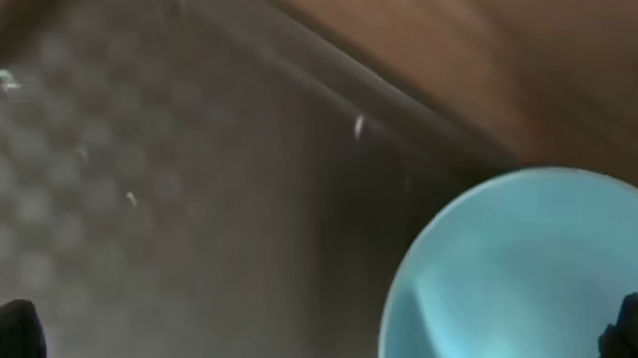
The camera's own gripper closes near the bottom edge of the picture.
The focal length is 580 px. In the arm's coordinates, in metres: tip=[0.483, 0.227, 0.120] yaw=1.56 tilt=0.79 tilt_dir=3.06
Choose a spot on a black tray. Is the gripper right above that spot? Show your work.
Black tray: pixel (152, 168)
Spot straight below the gripper: (291, 352)
Error right in the image ≈ -0.056 m
Error up in the image ≈ 0.067 m
Image right, in the arm's axes = (cos(yaw), sin(yaw)) = (cos(1.56), sin(1.56)) = (0.011, 1.000)
Image up, in the arm's axes = (-sin(yaw), cos(yaw)) = (-1.000, 0.011)
Move = error right × image right + error up × image up = -0.056 × (0.011, 1.000) + 0.067 × (-1.000, 0.011) = (-0.068, -0.055) m
Goal = tip + move = (0.483, 0.227) + (-0.068, -0.055) = (0.415, 0.172) m
Length of the move = √((-0.068)² + (-0.055)²) = 0.087 m
Lined up (within 0.02 m)? 0.087 ≥ 0.02, so no
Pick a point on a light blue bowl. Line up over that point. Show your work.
Light blue bowl: pixel (556, 239)
Spot straight below the gripper: (291, 352)
Error right in the image ≈ 0.094 m
Error up in the image ≈ 0.038 m
Image right, in the arm's axes = (cos(yaw), sin(yaw)) = (cos(1.56), sin(1.56)) = (0.011, 1.000)
Image up, in the arm's axes = (-sin(yaw), cos(yaw)) = (-1.000, 0.011)
Move = error right × image right + error up × image up = 0.094 × (0.011, 1.000) + 0.038 × (-1.000, 0.011) = (-0.037, 0.094) m
Goal = tip + move = (0.483, 0.227) + (-0.037, 0.094) = (0.446, 0.321) m
Length of the move = √((-0.037)² + 0.094²) = 0.101 m
Lined up before the move (within 0.02 m)? 0.101 ≥ 0.02, so no
